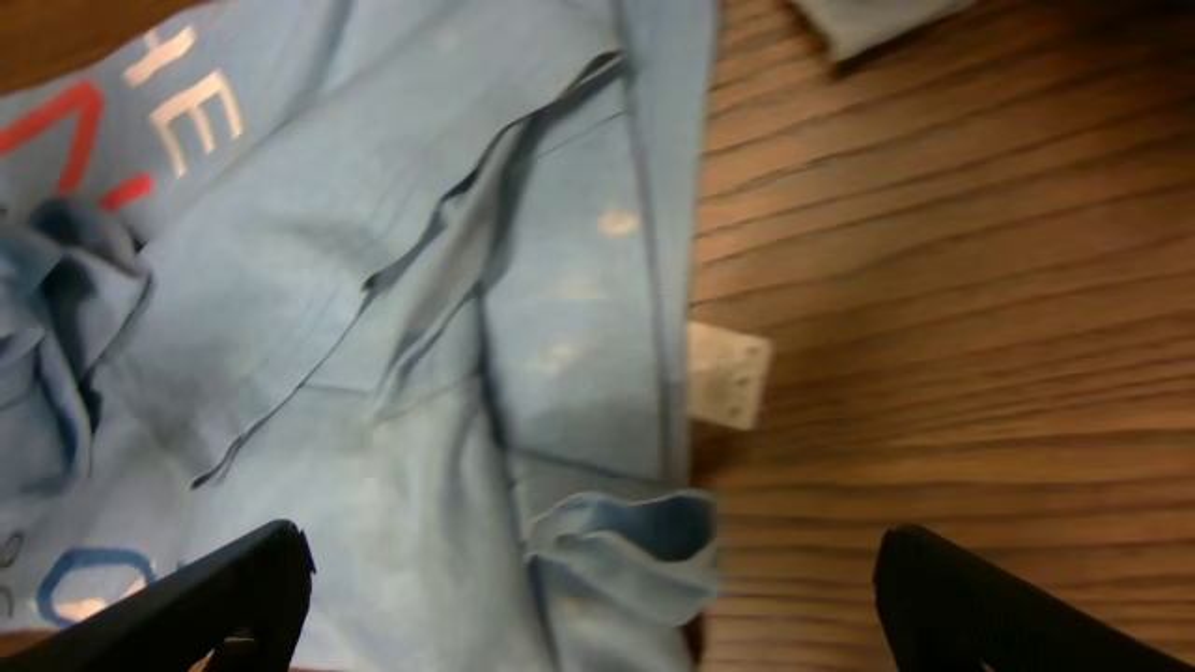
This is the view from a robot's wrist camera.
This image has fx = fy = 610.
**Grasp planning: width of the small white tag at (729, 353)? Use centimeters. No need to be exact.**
2 cm wide.

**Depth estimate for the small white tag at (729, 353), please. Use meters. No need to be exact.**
Roughly 0.17 m.

